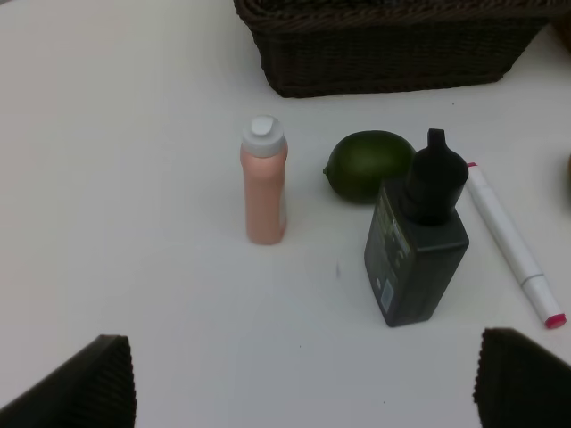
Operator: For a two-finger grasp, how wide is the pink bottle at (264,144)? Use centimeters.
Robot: 2.8 cm
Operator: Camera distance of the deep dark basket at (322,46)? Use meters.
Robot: 0.481 m
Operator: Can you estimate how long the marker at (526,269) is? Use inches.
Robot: 5.9 in
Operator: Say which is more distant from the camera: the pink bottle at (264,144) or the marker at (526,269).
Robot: the marker
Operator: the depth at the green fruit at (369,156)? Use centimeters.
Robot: 43.1 cm
